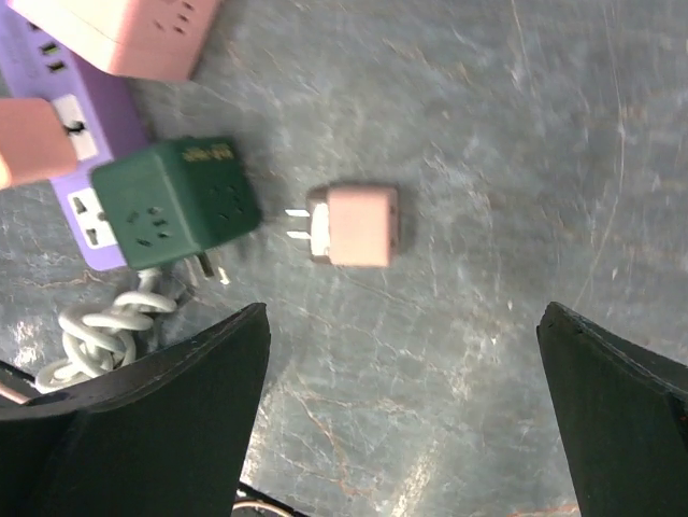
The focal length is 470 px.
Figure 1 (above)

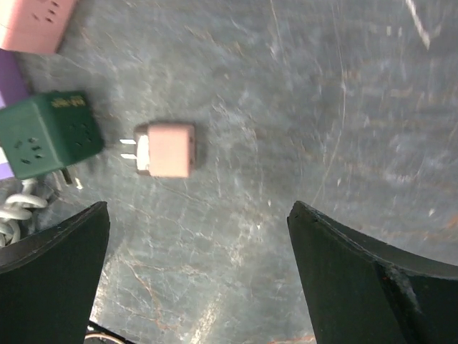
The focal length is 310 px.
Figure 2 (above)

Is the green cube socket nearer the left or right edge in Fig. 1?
left
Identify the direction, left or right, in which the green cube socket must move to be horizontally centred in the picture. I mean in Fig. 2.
right
